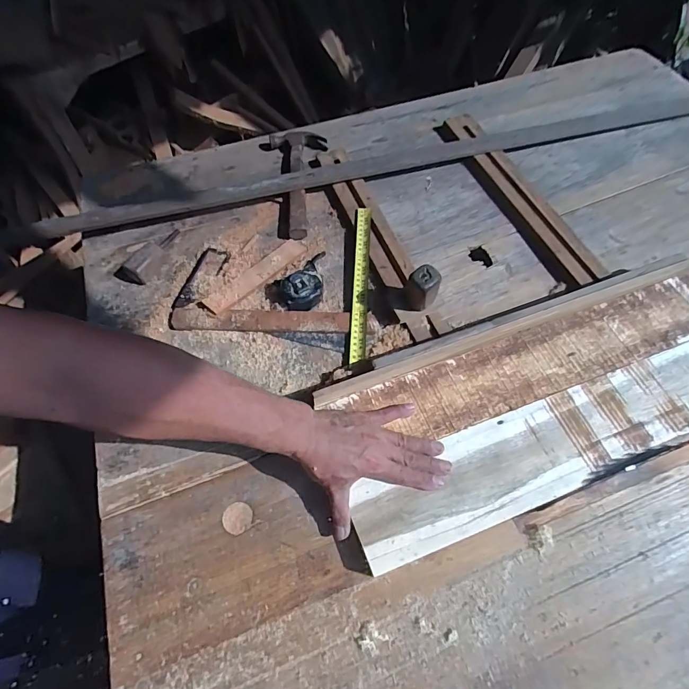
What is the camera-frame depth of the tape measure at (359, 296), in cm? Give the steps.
Edge pixels: (362, 208), (357, 363)
Physical size across the line of sight ≈ 24.1 cm
Apparent size = sqrt((362 - 357)^2 + (363 - 208)^2) = 155 px
Focal length ≈ 410 px
Depth = focal length * physical size / apparent size = 410 * 24.1 / 155 = 63.7 cm
